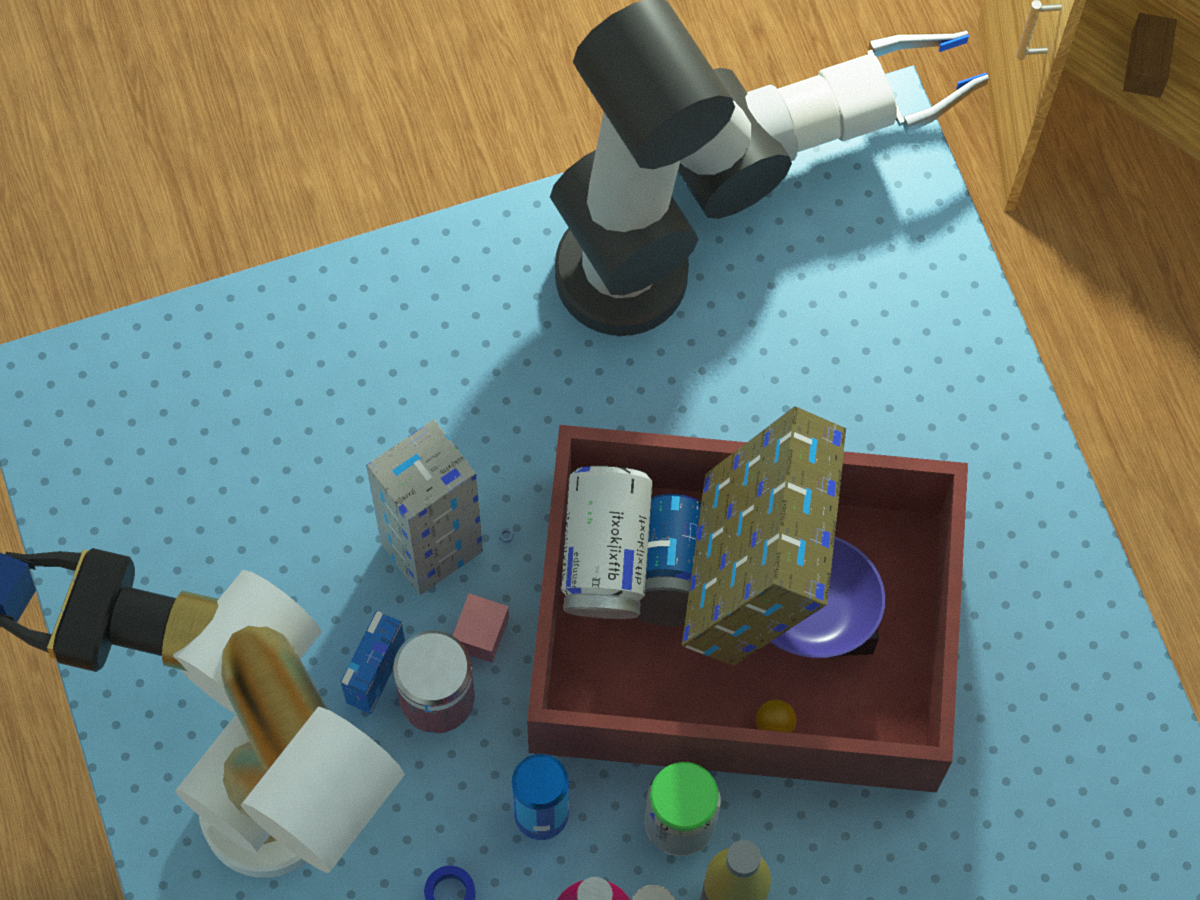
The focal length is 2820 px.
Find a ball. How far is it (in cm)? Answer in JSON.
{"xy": [776, 717], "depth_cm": 272.8}
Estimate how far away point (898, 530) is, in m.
2.840
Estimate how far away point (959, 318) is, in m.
2.927
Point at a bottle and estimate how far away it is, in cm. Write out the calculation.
Position in the image: (737, 874)
Opposite edges: (707, 870), (769, 870)
Size in pixels = 769 - 707 = 62 px
True size ≈ 5.6 cm
Distance = focal length · true size / size in pixels = 2820 · 5.6 / 62 = 254.7 cm
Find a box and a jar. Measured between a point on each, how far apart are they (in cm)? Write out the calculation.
Box: at (765, 537), depth ≈ 258.2 cm
Jar: at (606, 542), depth ≈ 265.5 cm
Gap across the image ≈ 14.6 cm
Depth gap = 265.5 - 258.2 = 7.3 cm
Straight-line distance = √(gap across the image² + depth gap²) = √(14.6² + 7.3²) = 16.3 cm
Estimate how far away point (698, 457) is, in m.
2.762
